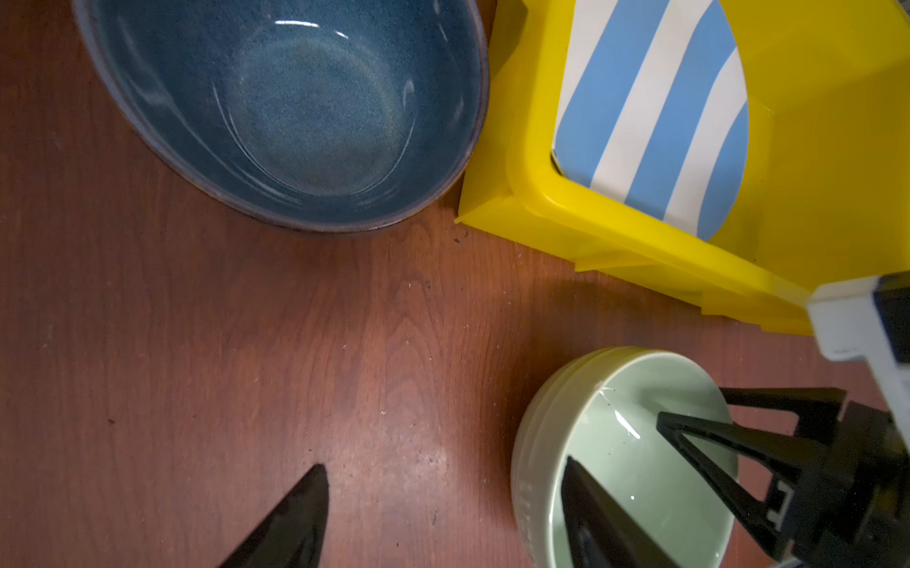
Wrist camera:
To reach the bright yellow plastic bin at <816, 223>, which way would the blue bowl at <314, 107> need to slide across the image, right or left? right
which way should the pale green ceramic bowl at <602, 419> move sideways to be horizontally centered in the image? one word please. left
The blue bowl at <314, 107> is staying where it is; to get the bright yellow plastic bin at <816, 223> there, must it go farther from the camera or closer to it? closer
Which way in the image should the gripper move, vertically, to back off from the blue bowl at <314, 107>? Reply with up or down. down
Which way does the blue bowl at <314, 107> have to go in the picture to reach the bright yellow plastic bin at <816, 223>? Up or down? down
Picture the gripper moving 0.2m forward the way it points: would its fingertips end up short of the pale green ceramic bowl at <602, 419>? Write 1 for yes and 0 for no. 0
